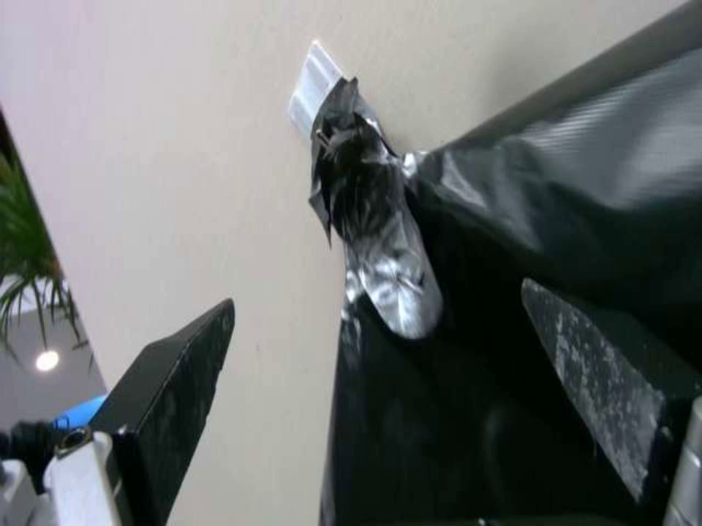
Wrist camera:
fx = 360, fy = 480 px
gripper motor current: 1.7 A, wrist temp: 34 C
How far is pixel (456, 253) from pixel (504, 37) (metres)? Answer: 0.076 m
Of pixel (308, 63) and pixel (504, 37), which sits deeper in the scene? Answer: Pixel (308, 63)
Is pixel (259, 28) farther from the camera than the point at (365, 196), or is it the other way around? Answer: Pixel (259, 28)
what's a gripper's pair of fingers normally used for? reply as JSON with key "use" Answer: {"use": "grasping and holding objects"}
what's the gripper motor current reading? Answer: 1.7 A
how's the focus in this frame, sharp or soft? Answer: It's a bit soft overall, with the background clearly blurred.
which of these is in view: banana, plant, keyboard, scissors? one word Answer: Plant
